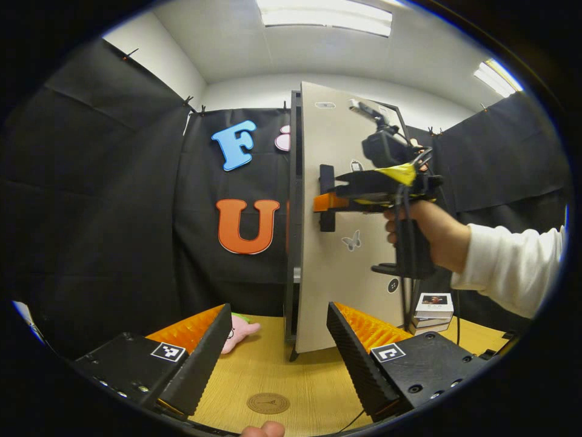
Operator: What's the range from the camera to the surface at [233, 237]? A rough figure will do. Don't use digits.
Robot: Eighty-four centimetres
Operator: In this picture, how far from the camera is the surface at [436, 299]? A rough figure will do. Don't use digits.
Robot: Fifty-seven centimetres
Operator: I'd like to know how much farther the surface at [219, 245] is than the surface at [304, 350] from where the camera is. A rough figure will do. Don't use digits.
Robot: Fifty-three centimetres
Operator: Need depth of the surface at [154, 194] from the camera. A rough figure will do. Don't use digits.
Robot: Seventy-two centimetres
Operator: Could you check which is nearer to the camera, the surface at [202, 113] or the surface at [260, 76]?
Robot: The surface at [202, 113]
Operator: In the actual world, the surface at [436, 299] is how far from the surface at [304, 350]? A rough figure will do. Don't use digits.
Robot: Sixty-four centimetres
